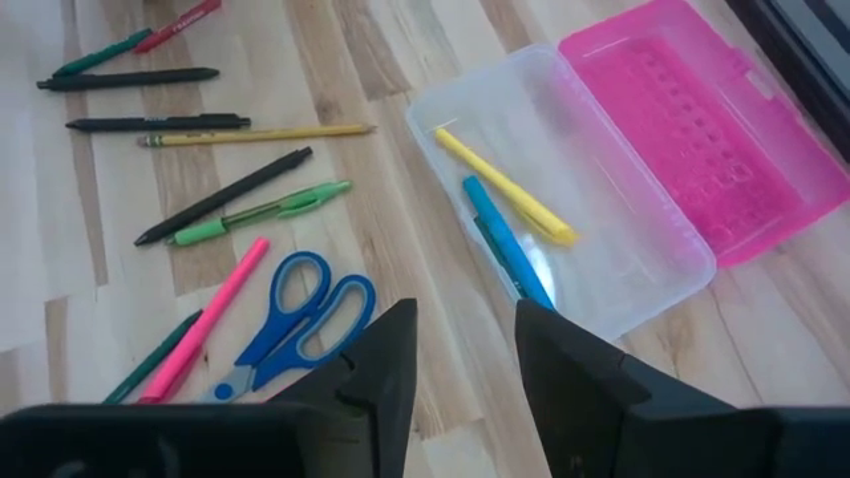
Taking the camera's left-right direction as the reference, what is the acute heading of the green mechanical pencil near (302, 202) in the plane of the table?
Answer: approximately 21°
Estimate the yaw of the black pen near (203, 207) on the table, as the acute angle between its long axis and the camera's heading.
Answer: approximately 53°
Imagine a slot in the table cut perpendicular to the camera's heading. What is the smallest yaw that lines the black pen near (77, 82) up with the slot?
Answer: approximately 6°
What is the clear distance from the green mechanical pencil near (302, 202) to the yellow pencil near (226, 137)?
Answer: approximately 0.043 metres
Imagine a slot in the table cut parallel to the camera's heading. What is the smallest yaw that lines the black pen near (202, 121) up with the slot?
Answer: approximately 83°
